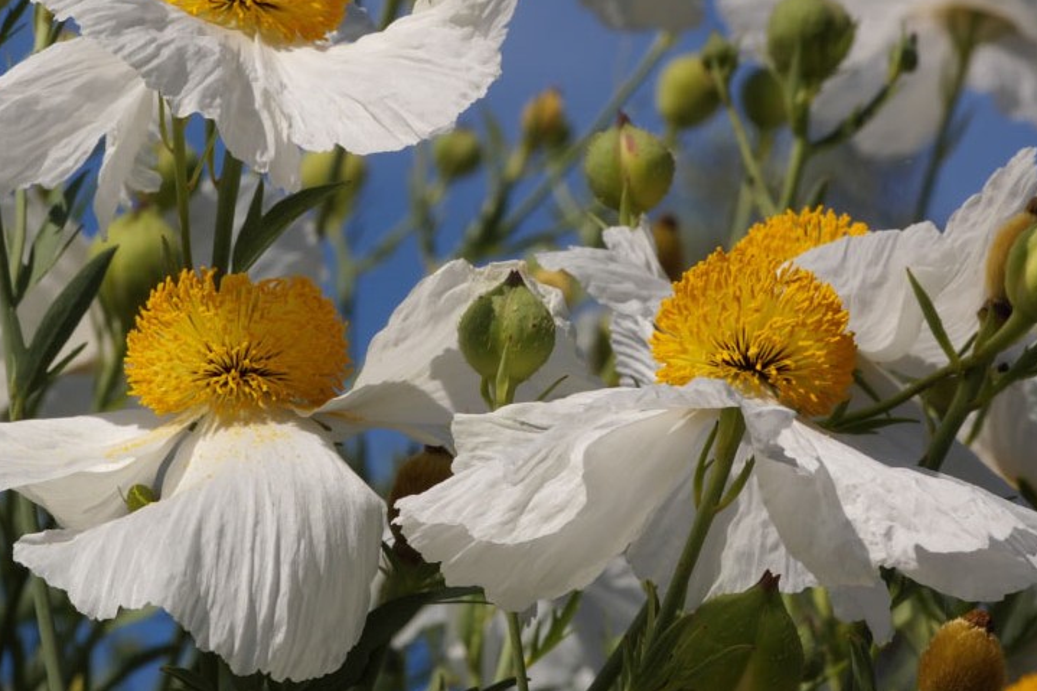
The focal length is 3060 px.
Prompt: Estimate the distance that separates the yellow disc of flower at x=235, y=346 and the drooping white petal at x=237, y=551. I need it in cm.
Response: 4.3

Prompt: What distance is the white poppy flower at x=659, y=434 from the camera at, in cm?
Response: 51.1

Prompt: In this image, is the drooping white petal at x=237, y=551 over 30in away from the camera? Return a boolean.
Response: False

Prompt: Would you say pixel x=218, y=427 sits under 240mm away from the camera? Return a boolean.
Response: False

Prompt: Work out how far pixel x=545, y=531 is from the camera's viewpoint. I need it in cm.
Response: 49.9

